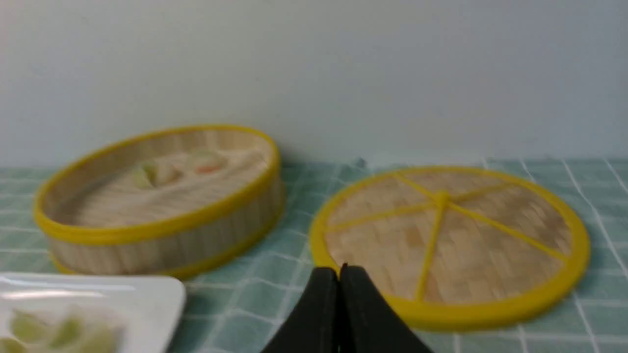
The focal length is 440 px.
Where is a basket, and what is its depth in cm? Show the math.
Pixel: (162, 235)
Endpoints: (43, 232), (282, 181)
Size in the image = √((282 − 43)² + (232 − 181)²) = 244 px
Real size ≈ 23.5 cm
Distance = focal length × real size ÷ size in the image = 440 × 23.5 ÷ 244 = 42.4 cm
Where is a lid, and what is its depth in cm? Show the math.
Pixel: (451, 245)
Endpoints: (311, 248), (590, 248)
Size in the image = 590 − 311 = 279 px
Real size ≈ 23.8 cm
Distance = focal length × real size ÷ size in the image = 440 × 23.8 ÷ 279 = 37.5 cm
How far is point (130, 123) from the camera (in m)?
0.64
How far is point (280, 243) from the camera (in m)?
0.45
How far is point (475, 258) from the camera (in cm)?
37.1
